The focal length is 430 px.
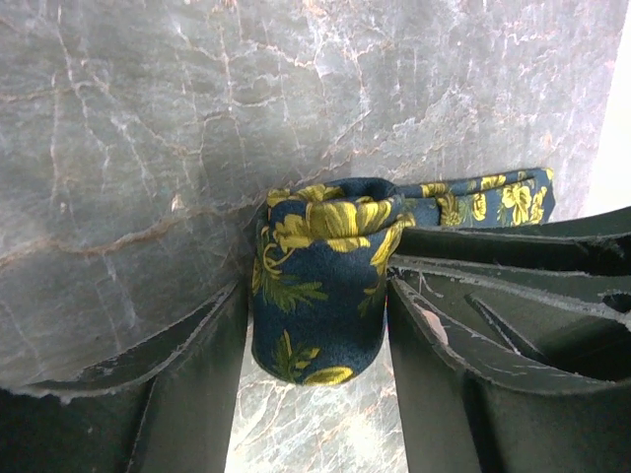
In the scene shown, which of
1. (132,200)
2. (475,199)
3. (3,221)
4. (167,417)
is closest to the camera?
(167,417)

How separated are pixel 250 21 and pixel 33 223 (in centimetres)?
8.7

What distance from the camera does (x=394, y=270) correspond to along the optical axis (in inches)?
6.18

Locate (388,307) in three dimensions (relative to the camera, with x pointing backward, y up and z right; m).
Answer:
(-0.138, -0.023, 0.024)

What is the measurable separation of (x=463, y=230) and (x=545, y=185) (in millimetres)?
269

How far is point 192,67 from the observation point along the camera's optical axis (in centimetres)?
12.4

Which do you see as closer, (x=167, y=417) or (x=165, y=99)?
(x=167, y=417)

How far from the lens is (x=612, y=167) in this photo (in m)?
0.596

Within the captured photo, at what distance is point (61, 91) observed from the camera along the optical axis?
0.101m

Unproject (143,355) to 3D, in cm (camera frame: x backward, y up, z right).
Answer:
(-8.5, -2.4, -3.4)

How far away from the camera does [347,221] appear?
123 mm

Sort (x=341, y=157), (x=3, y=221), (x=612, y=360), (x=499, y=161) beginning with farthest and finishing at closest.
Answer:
1. (x=499, y=161)
2. (x=341, y=157)
3. (x=612, y=360)
4. (x=3, y=221)

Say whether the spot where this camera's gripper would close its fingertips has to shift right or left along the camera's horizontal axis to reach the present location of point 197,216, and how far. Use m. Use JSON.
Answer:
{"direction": "left", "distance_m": 0.037}

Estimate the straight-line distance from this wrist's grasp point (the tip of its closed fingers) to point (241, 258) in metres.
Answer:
0.028

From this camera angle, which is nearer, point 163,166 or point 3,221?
point 3,221

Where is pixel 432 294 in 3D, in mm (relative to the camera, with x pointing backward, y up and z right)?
(-155, -21, 43)

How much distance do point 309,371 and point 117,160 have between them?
82 mm

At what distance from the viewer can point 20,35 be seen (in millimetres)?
93

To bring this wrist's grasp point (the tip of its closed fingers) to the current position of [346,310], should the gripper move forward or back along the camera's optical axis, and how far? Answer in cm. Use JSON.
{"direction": "back", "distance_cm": 2.2}

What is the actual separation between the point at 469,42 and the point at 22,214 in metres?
0.240

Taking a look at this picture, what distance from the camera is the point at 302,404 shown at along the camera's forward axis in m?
0.193

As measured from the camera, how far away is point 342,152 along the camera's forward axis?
0.591ft

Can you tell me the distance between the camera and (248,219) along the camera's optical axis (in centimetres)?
15.0

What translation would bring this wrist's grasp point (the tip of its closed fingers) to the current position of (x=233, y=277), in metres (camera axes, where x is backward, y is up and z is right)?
(-0.001, 0.005, -0.029)

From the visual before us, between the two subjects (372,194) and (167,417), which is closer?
(167,417)

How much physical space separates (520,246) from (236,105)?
0.117 m

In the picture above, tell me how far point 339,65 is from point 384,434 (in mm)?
211
